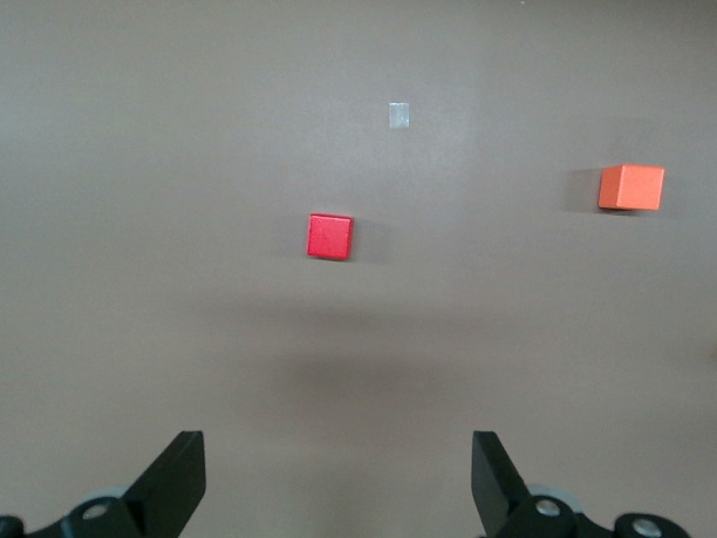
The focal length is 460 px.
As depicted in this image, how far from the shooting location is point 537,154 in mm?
556

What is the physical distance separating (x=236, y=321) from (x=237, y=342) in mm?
29

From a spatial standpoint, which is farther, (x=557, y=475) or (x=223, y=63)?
(x=557, y=475)

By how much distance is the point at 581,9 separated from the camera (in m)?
0.531

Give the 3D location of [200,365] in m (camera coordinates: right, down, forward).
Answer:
(-0.212, 0.129, 0.612)

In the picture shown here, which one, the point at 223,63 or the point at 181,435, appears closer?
the point at 181,435

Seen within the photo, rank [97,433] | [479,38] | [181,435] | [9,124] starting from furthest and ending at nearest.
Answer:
[97,433], [9,124], [479,38], [181,435]

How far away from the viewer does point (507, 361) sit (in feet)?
1.946

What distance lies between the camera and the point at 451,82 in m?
0.549

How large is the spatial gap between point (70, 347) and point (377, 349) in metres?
0.415

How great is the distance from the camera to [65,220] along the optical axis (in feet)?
1.946

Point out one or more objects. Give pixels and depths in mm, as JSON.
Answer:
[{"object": "orange cube", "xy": [629, 185], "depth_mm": 515}, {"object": "red block", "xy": [330, 236], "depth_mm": 536}]

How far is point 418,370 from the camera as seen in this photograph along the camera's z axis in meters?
0.600

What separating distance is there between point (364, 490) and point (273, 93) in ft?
1.772

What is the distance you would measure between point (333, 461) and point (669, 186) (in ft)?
1.850

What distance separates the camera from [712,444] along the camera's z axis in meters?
0.596

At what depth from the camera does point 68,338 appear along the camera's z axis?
615 millimetres

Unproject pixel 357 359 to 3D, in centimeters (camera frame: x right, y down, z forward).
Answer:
(-0.1, 11.9, 60.1)
